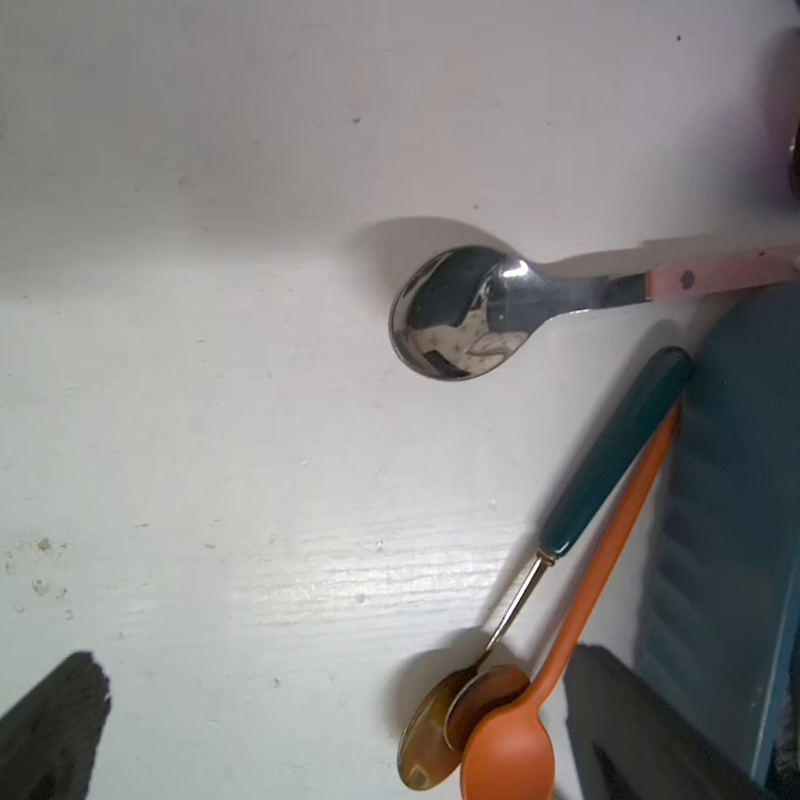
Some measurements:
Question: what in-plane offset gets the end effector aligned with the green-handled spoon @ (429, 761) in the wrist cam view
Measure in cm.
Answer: 3.4 right and 13.2 down

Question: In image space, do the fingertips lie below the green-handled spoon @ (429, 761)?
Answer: no

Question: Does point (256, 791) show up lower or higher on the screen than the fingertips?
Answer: lower

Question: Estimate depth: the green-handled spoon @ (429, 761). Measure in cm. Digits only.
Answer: 20.7

